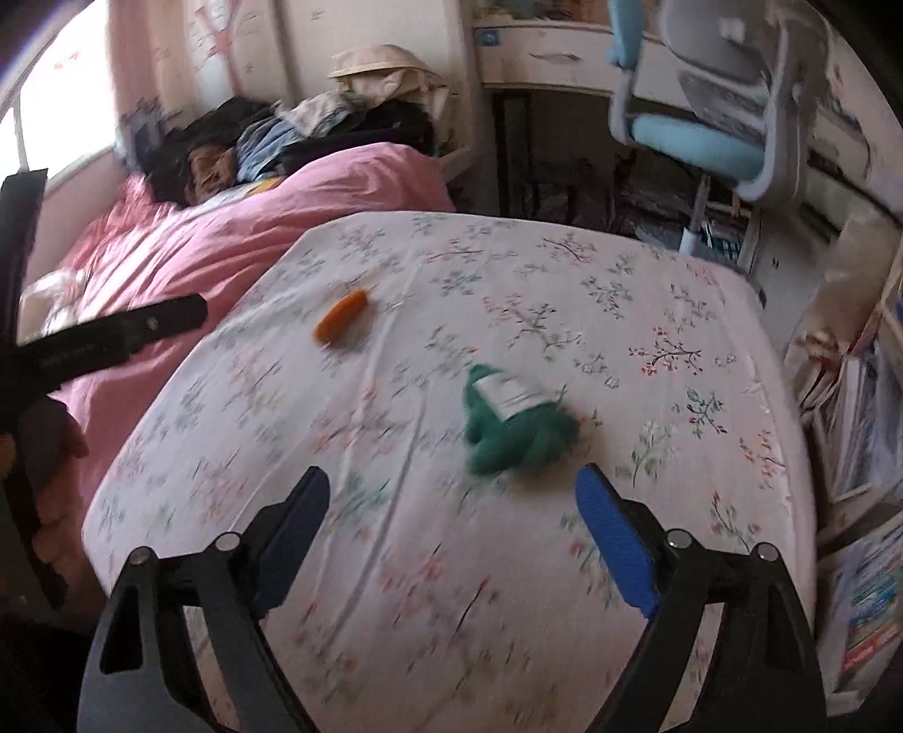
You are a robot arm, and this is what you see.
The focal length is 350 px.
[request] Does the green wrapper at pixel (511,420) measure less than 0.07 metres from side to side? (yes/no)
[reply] yes
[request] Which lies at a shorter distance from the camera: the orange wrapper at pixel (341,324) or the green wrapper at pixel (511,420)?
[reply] green wrapper
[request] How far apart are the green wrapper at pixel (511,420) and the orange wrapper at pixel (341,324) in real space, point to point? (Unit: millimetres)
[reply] 159
